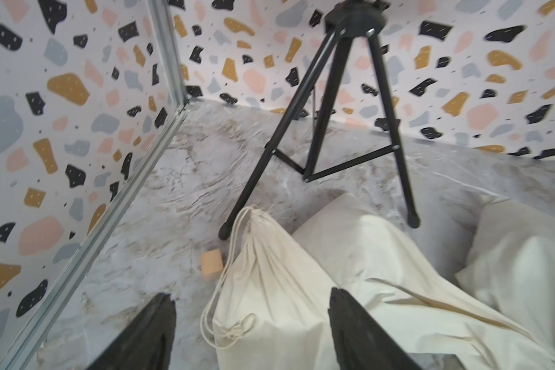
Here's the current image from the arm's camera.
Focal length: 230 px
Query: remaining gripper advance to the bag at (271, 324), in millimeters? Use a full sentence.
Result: Only counting the approach direction, the bag at (271, 324) is forward of the fingertip plane by 106 mm.
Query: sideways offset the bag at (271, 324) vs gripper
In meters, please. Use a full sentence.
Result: I need to move sideways to line up with the bag at (271, 324), and the move is 0.022 m right.
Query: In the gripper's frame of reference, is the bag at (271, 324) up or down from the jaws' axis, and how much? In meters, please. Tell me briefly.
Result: Move the gripper 0.187 m down.
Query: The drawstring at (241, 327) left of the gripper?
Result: Yes
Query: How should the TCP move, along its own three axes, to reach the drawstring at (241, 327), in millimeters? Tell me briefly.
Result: Move 13 mm left, 188 mm down and 103 mm forward.
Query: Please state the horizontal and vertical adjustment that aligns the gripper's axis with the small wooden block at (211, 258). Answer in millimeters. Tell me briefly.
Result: The gripper should go 58 mm left and 166 mm down.
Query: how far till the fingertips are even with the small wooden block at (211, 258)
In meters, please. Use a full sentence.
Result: For the fingertips to be even with the small wooden block at (211, 258), the arm must advance 0.181 m.
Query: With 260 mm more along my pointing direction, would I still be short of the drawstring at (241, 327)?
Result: No
